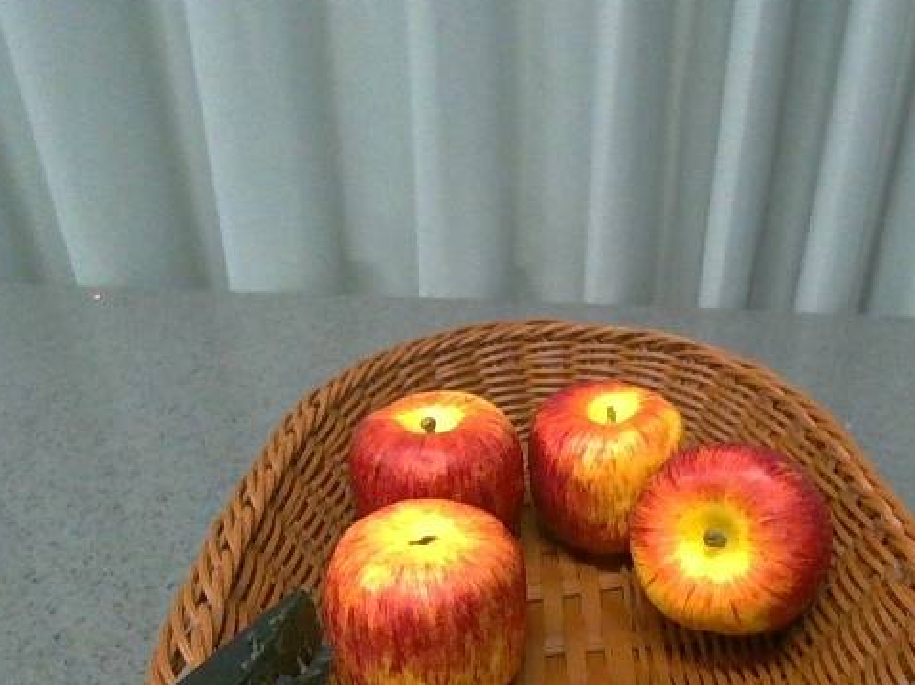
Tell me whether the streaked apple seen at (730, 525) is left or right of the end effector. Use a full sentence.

Aligning the TCP with the streaked apple seen at (730, 525) requires a shift to the right.

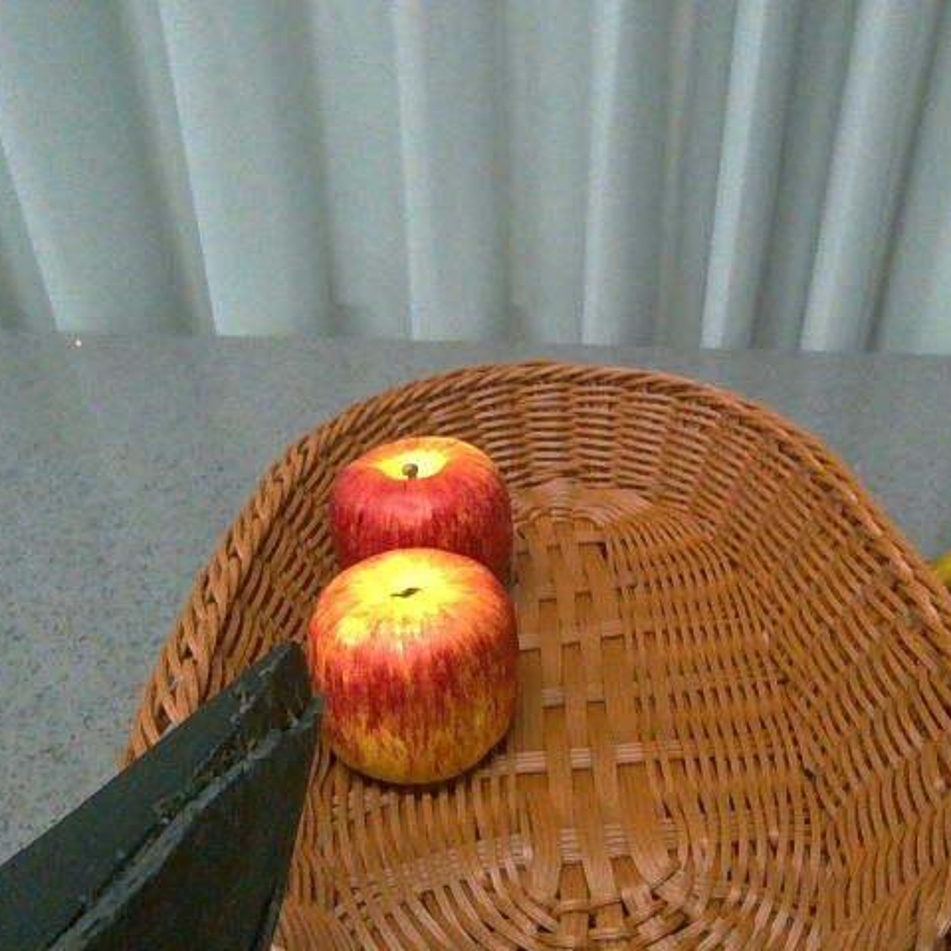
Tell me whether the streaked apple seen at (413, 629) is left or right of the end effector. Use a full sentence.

Aligning the TCP with the streaked apple seen at (413, 629) requires a shift to the left.

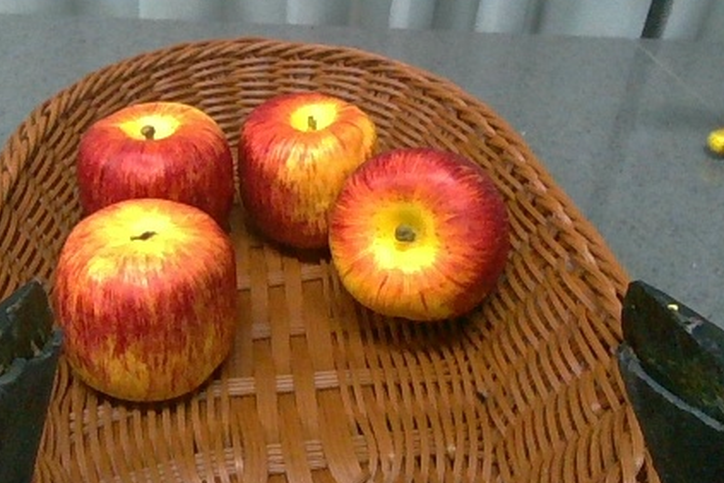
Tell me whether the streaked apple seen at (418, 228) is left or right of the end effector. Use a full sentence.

Aligning the TCP with the streaked apple seen at (418, 228) requires a shift to the right.

